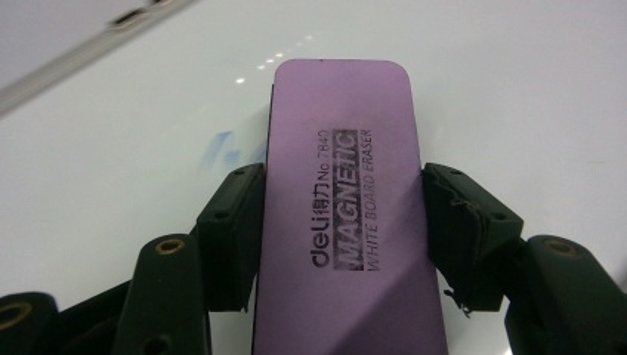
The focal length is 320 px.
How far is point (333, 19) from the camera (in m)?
0.175
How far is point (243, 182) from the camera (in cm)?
8.6
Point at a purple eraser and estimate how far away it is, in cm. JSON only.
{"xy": [349, 298], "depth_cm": 7.9}
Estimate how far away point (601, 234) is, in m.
0.121
